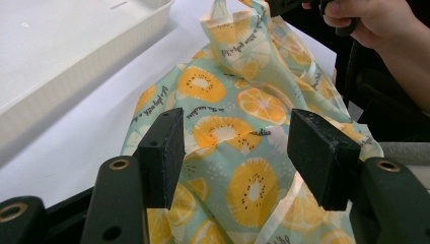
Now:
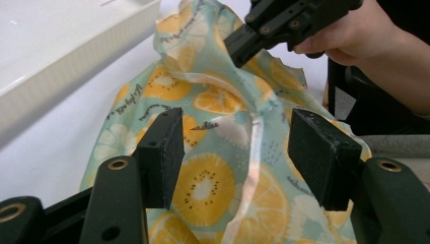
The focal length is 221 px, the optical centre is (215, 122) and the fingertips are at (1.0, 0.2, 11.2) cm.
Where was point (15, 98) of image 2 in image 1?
[24, 108]
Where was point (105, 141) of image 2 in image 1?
[135, 143]
